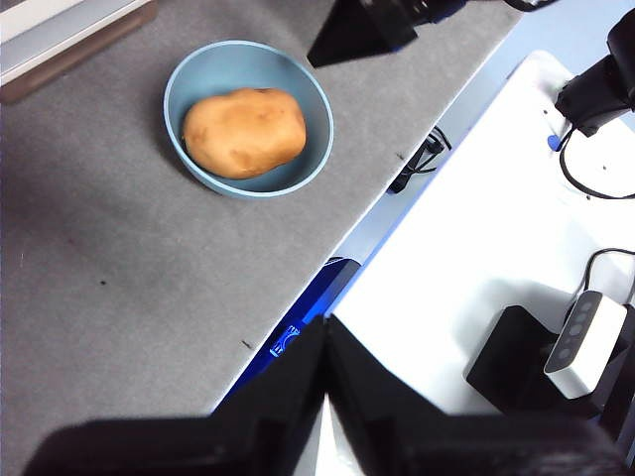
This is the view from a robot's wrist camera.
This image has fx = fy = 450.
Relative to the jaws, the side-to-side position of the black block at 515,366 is 16.6 cm right.
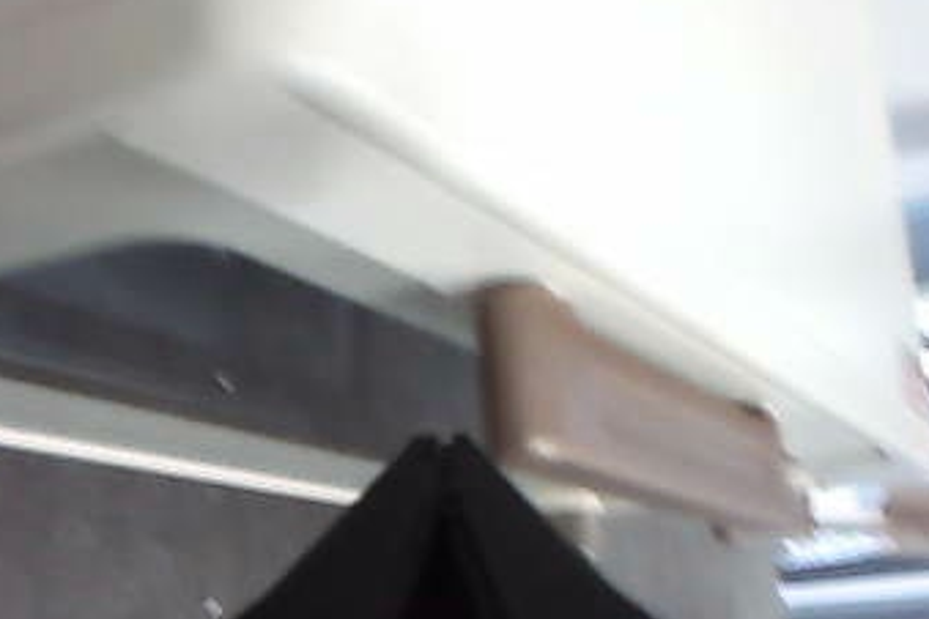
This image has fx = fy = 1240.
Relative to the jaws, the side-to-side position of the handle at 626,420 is 3.0 cm right.
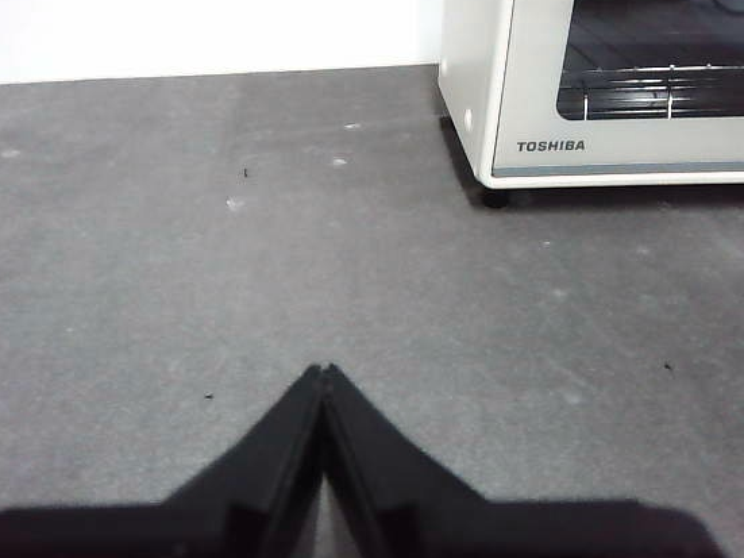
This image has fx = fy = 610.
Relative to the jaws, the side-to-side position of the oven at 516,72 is 11.1 cm right.
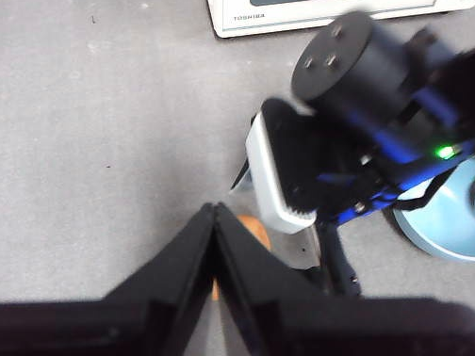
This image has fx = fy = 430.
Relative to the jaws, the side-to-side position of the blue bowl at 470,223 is 26.0 cm right.
